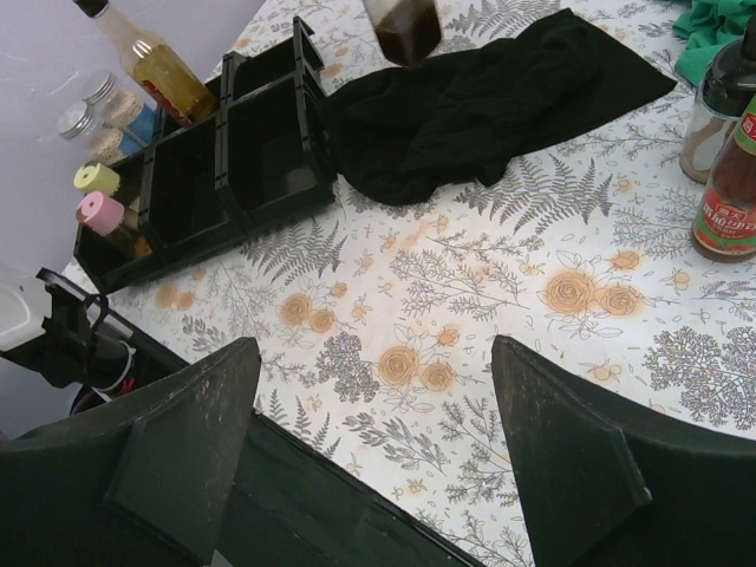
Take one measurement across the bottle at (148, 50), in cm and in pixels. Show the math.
Actual size ≈ 6.5 cm
Endpoints: (125, 72), (162, 39)
Size in the image = sqrt((162 - 125)^2 + (72 - 39)^2) = 50 px
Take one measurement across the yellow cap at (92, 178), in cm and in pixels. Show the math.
Actual size ≈ 5.6 cm
Endpoints: (78, 171), (117, 191)
Size in the image = sqrt((117 - 78)^2 + (191 - 171)^2) = 44 px
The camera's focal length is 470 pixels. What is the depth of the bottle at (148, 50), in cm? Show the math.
Depth = focal length * actual size / size in the image = 470 * 6.5 / 50 = 61.1 cm
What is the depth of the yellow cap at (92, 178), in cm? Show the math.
Depth = focal length * actual size / size in the image = 470 * 5.6 / 44 = 59.8 cm
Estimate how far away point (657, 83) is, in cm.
47.0
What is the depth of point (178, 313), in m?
0.60
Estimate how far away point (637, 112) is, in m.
0.47
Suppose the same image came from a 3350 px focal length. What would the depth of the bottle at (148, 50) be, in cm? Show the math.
Depth = focal length * actual size / size in the image = 3350 * 6.5 / 50 = 435.5 cm
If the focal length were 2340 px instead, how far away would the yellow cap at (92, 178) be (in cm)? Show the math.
Depth = focal length * actual size / size in the image = 2340 * 5.6 / 44 = 297.8 cm
